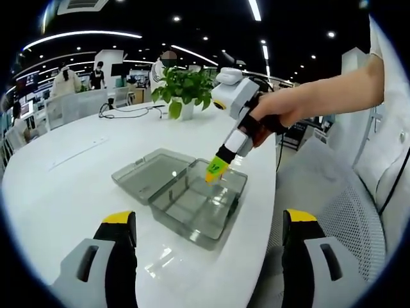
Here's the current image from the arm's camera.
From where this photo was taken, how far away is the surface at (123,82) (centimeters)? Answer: 267.3 centimeters
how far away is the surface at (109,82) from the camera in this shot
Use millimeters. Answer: 2562 millimeters
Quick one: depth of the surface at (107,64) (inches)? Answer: 118.7 inches
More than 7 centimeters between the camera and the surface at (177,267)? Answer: yes
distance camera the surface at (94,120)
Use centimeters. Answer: 60.6 centimeters
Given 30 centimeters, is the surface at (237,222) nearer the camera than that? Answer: yes
